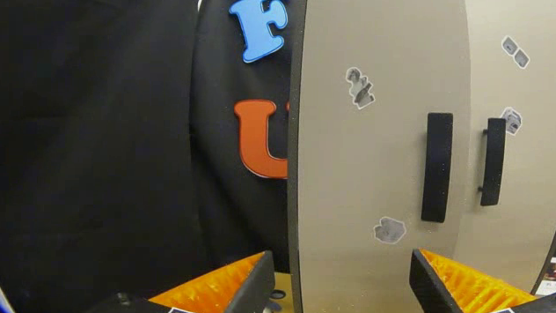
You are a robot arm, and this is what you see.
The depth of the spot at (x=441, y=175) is 280mm.
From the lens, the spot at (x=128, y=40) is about 679mm away.
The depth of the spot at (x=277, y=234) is 1062mm.
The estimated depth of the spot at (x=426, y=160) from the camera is 289mm.
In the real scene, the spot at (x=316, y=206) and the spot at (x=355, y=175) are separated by 87mm, point to point.
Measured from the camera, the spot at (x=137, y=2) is 659mm away.
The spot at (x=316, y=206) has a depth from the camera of 408mm.
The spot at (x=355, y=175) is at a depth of 362mm.
